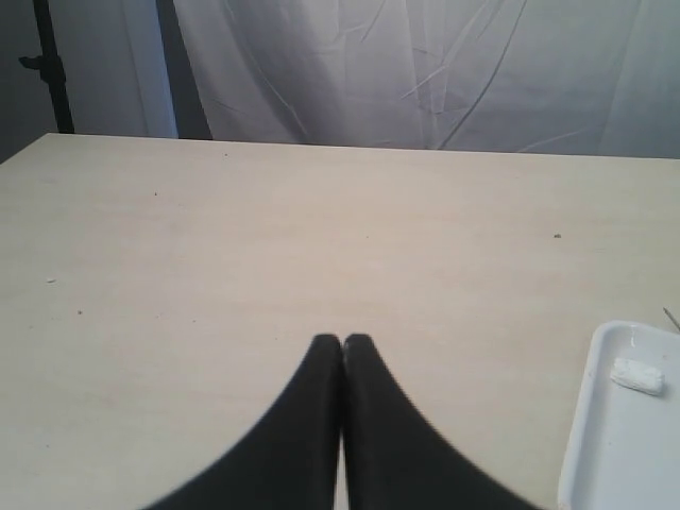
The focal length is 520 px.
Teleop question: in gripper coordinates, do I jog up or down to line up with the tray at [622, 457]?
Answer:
down
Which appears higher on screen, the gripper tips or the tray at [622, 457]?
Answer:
the gripper tips
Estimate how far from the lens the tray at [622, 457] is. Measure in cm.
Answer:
29.5 cm
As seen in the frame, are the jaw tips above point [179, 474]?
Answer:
yes
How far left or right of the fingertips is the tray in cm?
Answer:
right: 15.6 cm
